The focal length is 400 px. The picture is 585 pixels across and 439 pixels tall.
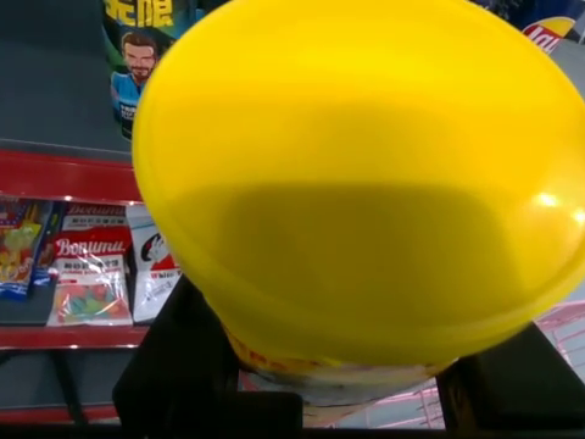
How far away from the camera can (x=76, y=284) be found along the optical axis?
0.668 metres

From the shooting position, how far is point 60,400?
922 mm

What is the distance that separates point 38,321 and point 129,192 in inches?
16.78

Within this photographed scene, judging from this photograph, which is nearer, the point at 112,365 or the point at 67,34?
the point at 67,34

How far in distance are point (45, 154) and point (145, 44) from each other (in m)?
0.138

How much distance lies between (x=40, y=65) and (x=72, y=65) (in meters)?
0.028

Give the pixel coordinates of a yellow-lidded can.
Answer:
(371, 183)

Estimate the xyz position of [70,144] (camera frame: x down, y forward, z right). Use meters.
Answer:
(-0.065, 0.348, -0.193)

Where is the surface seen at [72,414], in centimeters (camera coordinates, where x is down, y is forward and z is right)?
(44.2, 90.7, -49.9)

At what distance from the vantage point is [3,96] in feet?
1.198

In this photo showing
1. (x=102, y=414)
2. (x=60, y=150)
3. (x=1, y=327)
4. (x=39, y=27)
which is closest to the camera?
(x=60, y=150)

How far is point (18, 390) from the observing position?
35.83 inches

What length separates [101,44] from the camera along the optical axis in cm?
44.2

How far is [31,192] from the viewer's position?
353mm

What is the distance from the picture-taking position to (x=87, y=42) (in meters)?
0.440

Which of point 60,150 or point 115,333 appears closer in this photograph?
point 60,150

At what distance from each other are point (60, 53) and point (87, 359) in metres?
0.803

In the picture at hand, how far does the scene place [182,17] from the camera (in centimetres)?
28.4
